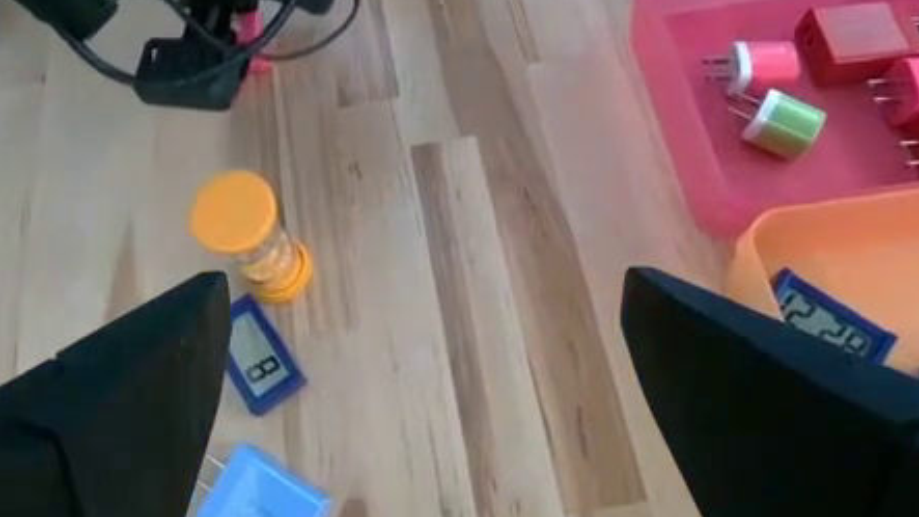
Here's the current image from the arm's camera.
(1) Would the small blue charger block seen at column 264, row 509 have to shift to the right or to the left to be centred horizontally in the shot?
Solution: right
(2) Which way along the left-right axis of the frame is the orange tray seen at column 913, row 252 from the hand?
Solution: right
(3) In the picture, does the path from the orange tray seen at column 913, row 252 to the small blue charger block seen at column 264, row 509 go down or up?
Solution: down
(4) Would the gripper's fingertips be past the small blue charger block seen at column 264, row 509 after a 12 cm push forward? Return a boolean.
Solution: false
